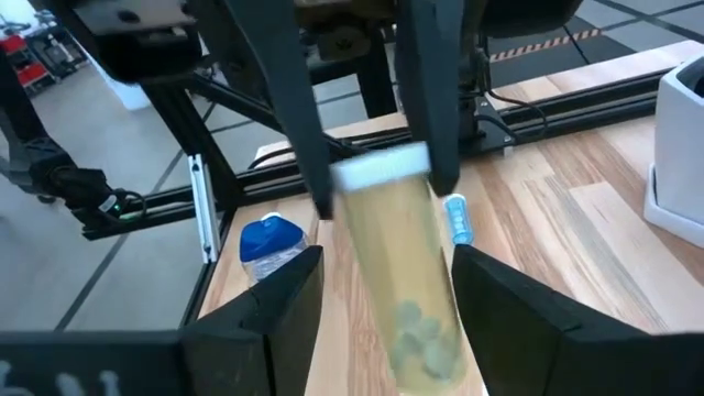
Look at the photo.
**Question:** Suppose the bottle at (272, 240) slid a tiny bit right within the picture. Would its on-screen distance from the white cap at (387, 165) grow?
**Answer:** no

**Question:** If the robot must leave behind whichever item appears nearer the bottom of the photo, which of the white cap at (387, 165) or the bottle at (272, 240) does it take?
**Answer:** the white cap

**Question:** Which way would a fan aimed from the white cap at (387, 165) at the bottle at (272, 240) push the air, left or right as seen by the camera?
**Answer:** left

